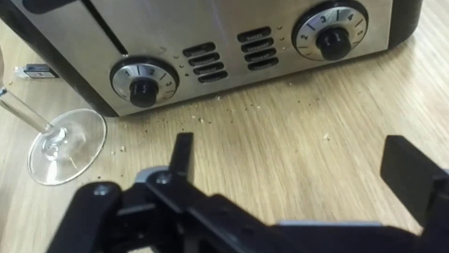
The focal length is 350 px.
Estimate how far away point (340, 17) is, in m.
0.220
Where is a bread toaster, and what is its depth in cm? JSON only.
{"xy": [216, 3], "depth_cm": 20.4}
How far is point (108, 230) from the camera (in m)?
0.095
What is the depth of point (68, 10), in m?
0.201
